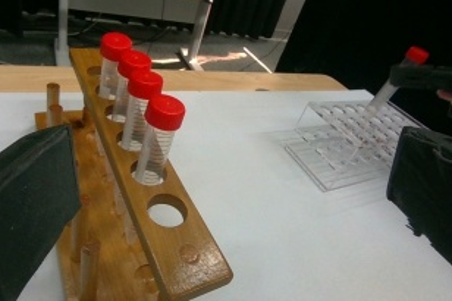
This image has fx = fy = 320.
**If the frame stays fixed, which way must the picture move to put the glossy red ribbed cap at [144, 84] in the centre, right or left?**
Right.

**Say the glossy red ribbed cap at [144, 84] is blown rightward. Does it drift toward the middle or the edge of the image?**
The middle.

